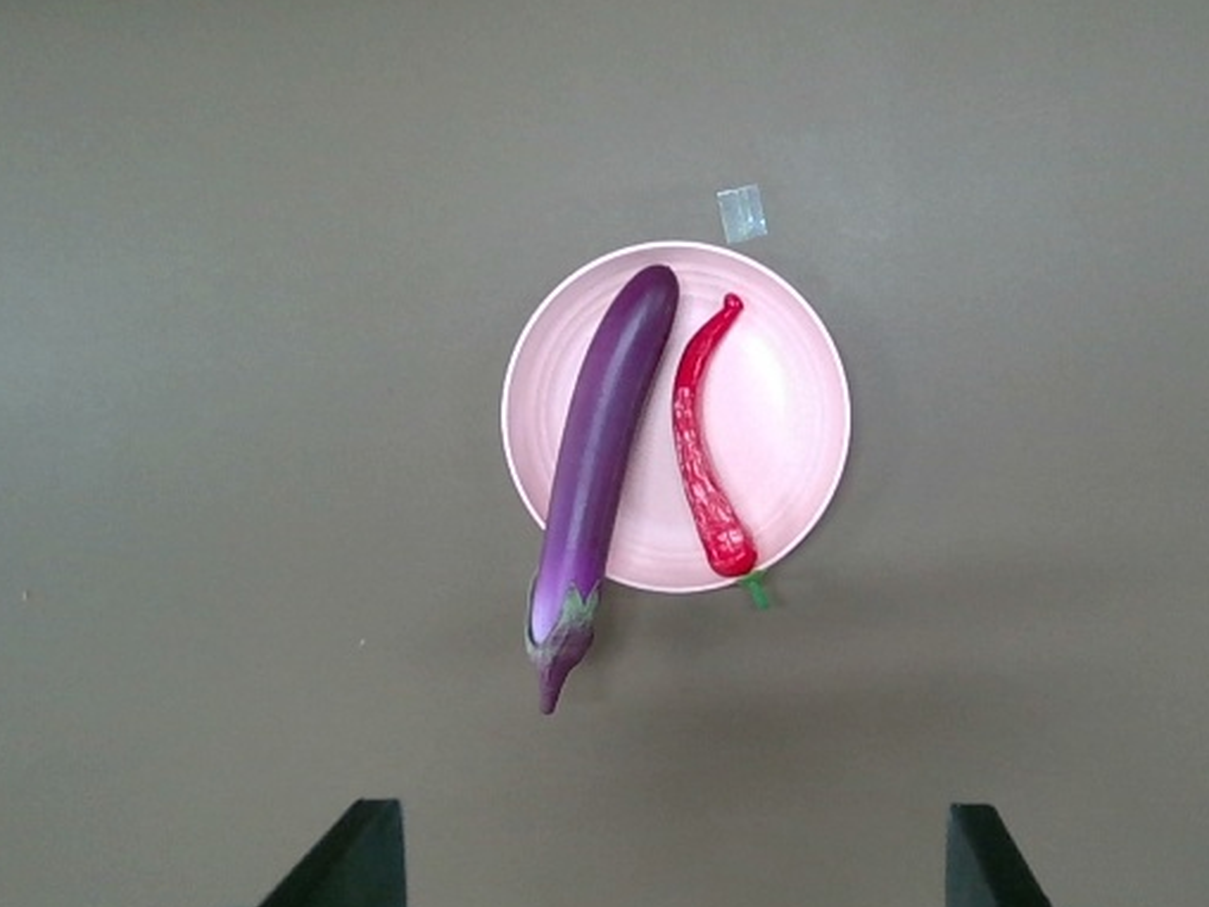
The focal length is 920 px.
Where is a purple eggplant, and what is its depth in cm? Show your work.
Position in the image: (625, 347)
Endpoints: (539, 684), (645, 270)
Apparent size = √((645 − 539)² + (684 − 270)²) = 427 px
True size ≈ 23.4 cm
Distance from the camera = focal length × true size / apparent size = 920 × 23.4 / 427 = 50.4 cm
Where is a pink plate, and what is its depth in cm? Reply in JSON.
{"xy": [773, 388], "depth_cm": 53.0}
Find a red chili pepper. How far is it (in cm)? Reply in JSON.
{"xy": [725, 537], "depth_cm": 51.0}
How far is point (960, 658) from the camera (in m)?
0.54
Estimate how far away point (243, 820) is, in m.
0.59
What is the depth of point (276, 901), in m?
0.12
